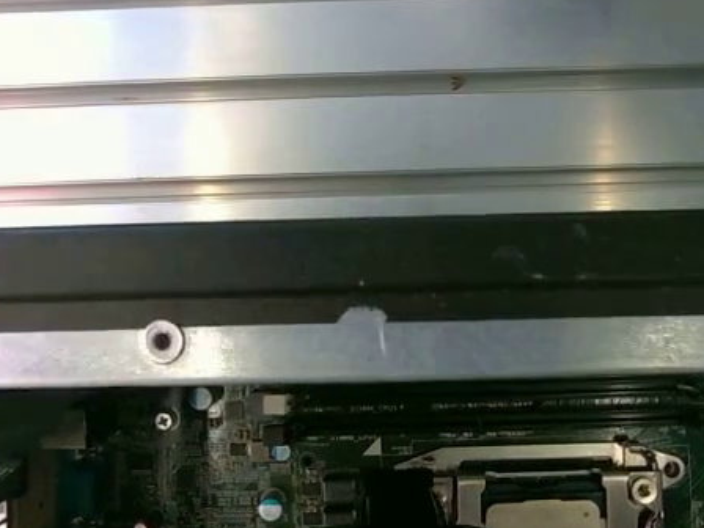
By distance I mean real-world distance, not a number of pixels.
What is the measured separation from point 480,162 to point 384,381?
0.192 m

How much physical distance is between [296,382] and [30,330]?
0.031 m

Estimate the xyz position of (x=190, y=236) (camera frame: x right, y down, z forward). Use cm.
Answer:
(-1.8, -0.3, 7.1)

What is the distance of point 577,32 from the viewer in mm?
246

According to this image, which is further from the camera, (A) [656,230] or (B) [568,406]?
(B) [568,406]

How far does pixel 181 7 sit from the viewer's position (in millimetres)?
250

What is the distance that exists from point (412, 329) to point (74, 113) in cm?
22.5

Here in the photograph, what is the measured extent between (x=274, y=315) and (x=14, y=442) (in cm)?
11.6

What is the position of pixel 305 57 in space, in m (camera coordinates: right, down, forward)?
(-0.019, -0.083, 0.249)

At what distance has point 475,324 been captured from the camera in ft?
0.232

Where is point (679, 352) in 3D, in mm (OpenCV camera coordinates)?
(37, 10, 70)

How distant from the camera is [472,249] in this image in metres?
0.070

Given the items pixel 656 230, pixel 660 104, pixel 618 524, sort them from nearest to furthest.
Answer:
1. pixel 656 230
2. pixel 618 524
3. pixel 660 104

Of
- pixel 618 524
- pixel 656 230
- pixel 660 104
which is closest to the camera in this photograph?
pixel 656 230

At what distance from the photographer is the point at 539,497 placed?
8.24 inches

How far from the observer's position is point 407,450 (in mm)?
217

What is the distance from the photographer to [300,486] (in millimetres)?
217

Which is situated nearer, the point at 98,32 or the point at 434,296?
the point at 434,296

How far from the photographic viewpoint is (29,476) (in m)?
0.191

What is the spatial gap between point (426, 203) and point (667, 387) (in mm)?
109

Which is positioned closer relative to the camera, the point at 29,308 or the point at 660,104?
the point at 29,308

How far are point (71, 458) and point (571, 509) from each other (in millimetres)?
169

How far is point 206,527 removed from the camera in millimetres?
217
